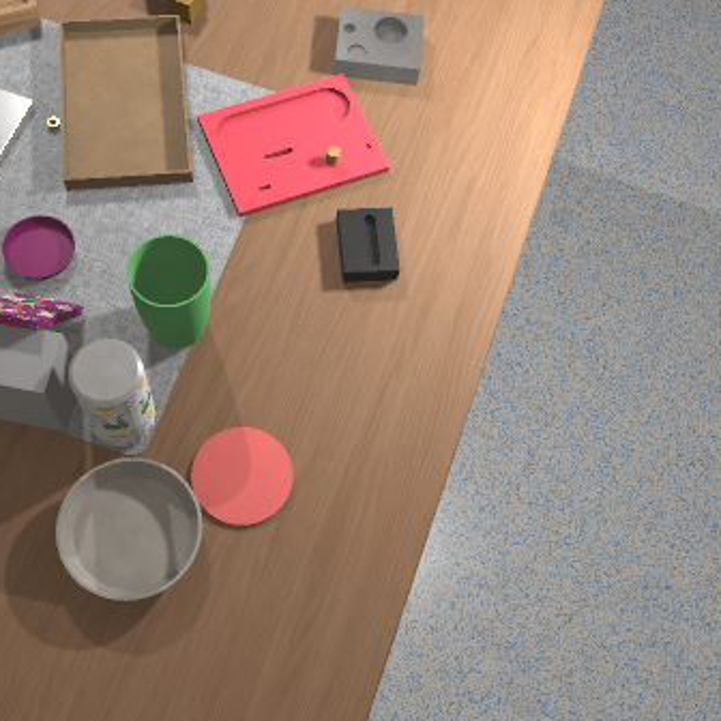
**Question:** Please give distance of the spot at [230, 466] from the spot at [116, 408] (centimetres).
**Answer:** 14.7

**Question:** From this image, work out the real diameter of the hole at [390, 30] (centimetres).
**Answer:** 4.0

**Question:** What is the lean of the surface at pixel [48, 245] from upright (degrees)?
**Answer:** 90

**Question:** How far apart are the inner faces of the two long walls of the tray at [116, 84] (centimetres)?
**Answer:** 13.4

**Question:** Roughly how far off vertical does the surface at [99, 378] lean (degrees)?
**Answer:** 90

